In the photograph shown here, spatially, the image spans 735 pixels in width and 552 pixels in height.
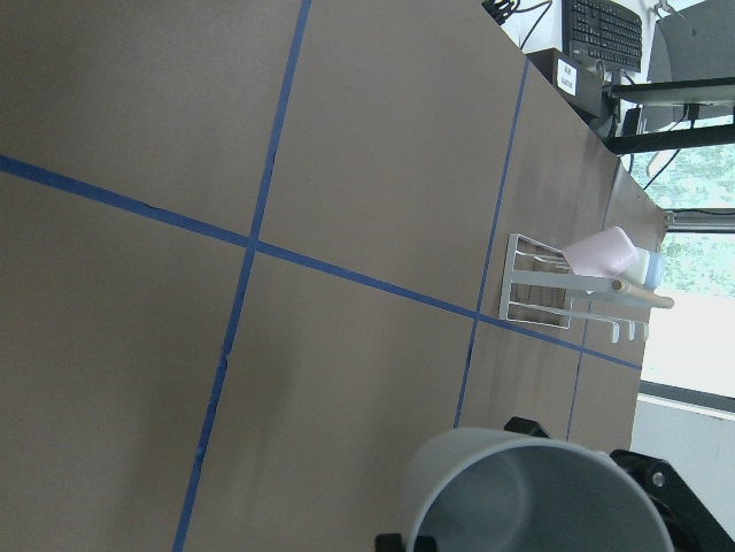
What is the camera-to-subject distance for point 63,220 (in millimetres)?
369

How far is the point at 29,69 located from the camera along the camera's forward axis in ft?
1.138

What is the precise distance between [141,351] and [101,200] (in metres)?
0.118

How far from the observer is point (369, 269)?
59.4cm

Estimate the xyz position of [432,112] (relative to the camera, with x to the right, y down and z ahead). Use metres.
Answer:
(0.078, -0.204, 0.652)

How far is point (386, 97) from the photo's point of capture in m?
0.591

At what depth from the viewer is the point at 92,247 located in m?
0.384

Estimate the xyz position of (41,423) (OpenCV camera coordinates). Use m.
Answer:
(-0.226, 0.100, 0.369)

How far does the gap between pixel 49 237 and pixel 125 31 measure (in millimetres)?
159

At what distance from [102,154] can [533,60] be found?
2.705ft

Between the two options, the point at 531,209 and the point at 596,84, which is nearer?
the point at 531,209

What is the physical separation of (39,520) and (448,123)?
0.581 metres

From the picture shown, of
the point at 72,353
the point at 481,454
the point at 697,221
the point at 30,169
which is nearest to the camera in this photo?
the point at 481,454

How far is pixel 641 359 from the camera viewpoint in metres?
1.330

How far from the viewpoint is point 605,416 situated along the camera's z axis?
117.6cm

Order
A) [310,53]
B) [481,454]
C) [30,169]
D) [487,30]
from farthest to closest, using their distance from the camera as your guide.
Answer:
[487,30], [310,53], [30,169], [481,454]

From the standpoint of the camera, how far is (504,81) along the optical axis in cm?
76.6

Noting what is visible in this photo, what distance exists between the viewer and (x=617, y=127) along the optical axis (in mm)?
1261

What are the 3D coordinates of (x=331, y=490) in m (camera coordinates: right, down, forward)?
(-0.040, 0.229, 0.579)

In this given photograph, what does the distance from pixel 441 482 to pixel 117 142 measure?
33.2 centimetres

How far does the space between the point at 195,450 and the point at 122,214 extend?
0.676ft

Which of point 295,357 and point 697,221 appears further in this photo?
point 697,221

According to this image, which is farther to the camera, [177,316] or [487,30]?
[487,30]
